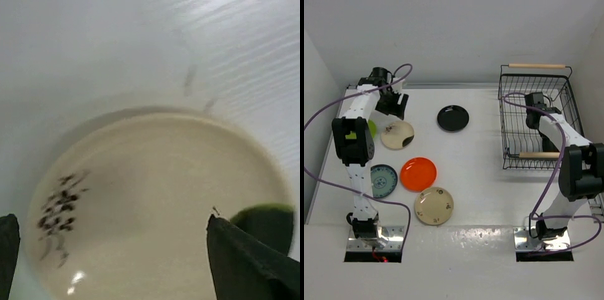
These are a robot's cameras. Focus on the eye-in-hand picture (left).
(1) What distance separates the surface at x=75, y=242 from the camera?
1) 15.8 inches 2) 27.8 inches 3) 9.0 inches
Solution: 3
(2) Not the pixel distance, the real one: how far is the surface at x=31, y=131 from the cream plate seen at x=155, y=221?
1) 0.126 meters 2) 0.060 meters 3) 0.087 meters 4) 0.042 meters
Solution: 3
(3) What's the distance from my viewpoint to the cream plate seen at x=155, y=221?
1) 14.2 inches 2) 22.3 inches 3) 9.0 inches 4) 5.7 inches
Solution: 3
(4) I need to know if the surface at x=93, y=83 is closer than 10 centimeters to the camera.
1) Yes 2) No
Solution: 2
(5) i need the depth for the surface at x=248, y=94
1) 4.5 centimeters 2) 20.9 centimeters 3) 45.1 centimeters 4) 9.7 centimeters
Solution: 2
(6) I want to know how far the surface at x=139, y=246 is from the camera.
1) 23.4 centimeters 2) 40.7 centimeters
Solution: 1
